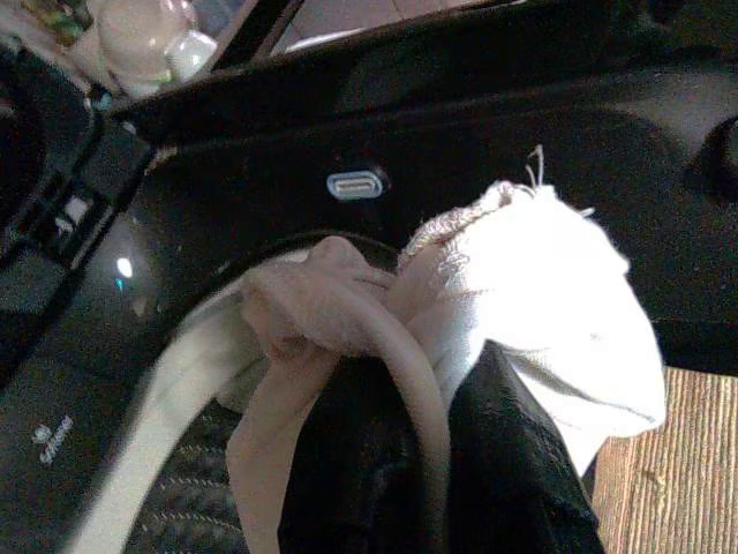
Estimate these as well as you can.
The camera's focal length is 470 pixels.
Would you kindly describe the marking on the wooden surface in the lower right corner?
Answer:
It has fine, streaky grain lines in lighter and darker brown.
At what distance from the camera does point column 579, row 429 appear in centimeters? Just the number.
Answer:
10.7
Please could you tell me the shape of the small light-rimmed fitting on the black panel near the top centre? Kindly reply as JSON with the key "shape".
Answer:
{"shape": "rounded oblong"}
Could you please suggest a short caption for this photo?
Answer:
Gripper holding pale cloth
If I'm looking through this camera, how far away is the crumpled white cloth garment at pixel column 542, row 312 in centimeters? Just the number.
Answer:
8.7
